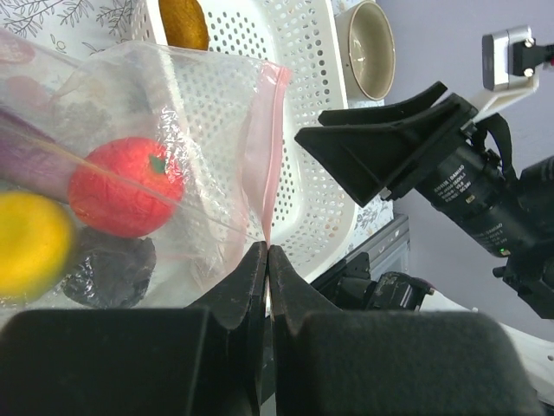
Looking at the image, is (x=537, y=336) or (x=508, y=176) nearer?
(x=508, y=176)

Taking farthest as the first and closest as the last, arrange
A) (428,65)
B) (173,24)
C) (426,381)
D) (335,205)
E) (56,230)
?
(428,65)
(335,205)
(173,24)
(56,230)
(426,381)

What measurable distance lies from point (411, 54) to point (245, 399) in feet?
2.428

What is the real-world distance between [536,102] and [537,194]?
1.455 ft

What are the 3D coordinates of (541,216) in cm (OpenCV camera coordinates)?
(20.0, 0.4, 24.7)

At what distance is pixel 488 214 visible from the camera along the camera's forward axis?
0.873 feet

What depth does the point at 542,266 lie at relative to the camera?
0.878 feet

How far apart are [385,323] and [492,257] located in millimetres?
809

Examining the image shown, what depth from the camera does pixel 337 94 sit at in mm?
423

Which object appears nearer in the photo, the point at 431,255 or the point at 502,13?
the point at 502,13

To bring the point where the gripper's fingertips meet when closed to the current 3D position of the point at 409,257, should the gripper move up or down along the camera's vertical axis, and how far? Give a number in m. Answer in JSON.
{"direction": "down", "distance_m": 0.095}

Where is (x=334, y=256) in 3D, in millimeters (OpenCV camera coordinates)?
(82, 58, 431)

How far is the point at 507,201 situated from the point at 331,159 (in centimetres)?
14.0

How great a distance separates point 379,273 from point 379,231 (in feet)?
0.293

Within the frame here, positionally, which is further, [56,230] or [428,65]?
[428,65]

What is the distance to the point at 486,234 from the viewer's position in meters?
0.277

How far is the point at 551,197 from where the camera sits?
0.234 m

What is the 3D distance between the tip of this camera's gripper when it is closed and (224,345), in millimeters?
107

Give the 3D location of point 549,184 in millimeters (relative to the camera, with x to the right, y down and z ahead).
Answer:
(195, -19, 234)

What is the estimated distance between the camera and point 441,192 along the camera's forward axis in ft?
0.891

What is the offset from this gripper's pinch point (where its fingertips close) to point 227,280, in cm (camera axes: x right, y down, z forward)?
(-1.1, 0.2, -5.0)

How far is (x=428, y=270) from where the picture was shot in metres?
0.803

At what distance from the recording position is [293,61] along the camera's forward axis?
442mm

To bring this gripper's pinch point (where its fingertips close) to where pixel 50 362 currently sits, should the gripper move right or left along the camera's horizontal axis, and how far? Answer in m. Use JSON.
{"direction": "left", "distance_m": 0.019}

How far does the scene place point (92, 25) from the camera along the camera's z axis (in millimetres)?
292

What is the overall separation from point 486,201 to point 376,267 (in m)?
0.471

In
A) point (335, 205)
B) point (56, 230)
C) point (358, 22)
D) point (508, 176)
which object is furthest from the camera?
point (358, 22)
